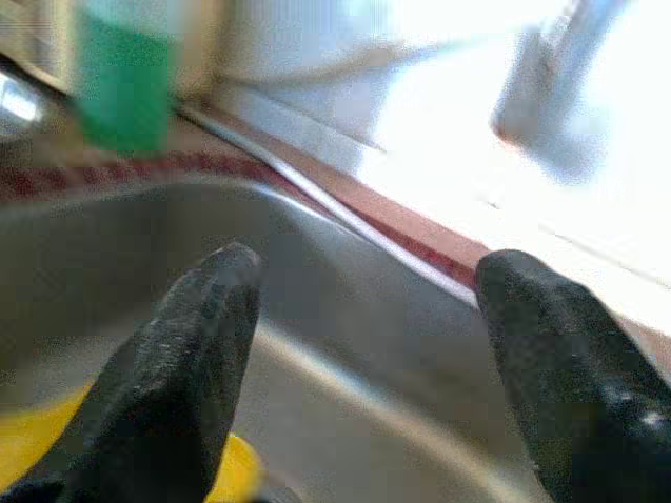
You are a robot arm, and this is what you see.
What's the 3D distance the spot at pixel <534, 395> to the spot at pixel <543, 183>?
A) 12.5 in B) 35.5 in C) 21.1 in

A)

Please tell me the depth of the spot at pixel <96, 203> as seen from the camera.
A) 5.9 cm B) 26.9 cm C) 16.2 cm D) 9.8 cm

B)

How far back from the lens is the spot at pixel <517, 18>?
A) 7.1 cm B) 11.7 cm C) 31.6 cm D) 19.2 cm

C)

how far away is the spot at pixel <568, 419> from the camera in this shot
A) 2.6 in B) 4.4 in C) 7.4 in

A)

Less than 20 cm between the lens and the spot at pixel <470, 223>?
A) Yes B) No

B)

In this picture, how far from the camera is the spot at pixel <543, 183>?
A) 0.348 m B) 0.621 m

A)

